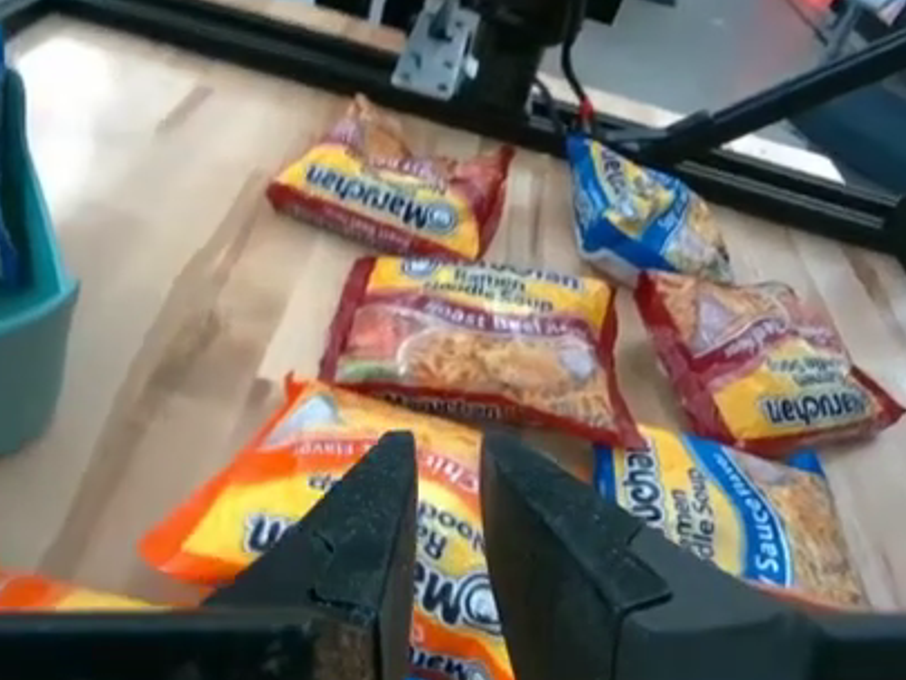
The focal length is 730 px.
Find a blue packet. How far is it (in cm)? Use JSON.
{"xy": [649, 229], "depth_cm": 46.8}
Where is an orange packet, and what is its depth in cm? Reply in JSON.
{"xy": [329, 421], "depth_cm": 28.8}
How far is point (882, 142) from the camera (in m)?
1.694
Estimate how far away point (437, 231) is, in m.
0.420
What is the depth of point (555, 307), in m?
0.374
